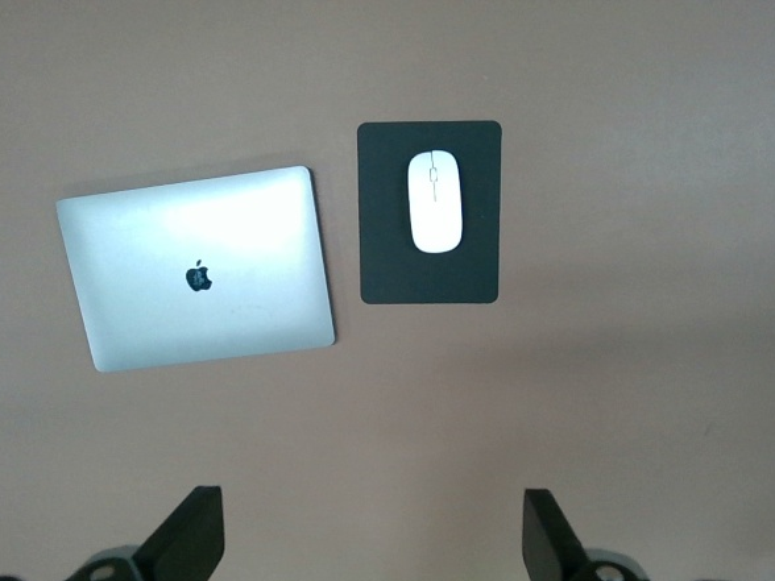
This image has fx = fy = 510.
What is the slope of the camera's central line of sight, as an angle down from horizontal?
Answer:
83°.
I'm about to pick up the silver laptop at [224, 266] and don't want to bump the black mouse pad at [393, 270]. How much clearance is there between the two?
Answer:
39 millimetres.
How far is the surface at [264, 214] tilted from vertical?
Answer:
89°.
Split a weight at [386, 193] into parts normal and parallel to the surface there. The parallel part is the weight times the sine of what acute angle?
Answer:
1°.
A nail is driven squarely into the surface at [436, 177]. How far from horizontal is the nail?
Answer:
84°.
